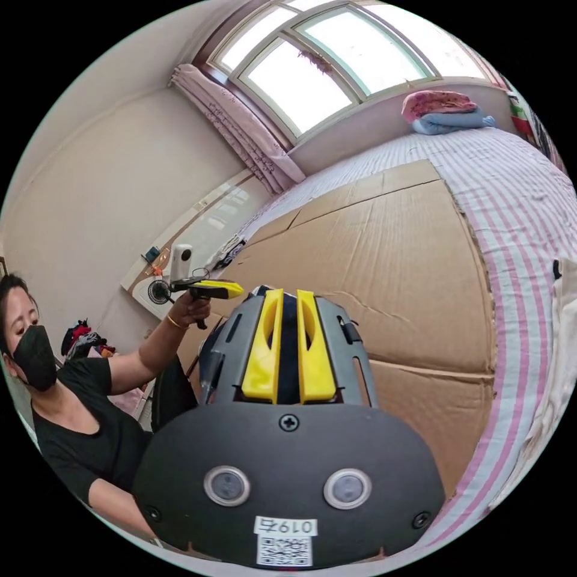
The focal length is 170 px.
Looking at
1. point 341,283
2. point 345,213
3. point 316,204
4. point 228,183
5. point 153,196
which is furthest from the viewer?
point 228,183

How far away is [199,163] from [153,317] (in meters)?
2.404

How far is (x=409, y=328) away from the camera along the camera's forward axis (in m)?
0.232

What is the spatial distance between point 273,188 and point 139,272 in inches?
96.80

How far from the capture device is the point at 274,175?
2.424m

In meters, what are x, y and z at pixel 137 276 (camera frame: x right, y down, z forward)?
(-1.817, -0.231, 1.537)

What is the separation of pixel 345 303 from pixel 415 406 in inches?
9.36

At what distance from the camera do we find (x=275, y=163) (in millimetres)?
2201

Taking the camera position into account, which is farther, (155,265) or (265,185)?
(265,185)

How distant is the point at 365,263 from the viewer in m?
0.390

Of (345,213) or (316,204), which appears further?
(316,204)

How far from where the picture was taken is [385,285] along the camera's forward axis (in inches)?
12.27

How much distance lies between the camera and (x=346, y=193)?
791mm

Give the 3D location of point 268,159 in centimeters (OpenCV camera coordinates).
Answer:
(-34.1, -221.7, 222.5)

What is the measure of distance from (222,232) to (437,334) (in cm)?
250.2

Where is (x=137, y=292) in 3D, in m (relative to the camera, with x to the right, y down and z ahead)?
(-1.788, -0.043, 1.519)

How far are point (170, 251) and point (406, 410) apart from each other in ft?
7.881

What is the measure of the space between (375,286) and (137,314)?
2.428 metres

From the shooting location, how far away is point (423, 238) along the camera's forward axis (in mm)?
310

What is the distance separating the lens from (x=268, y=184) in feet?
8.472

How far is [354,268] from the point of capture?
40.3 centimetres

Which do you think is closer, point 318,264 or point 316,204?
point 318,264

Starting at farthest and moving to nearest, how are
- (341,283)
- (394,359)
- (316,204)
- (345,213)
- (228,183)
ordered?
1. (228,183)
2. (316,204)
3. (345,213)
4. (341,283)
5. (394,359)
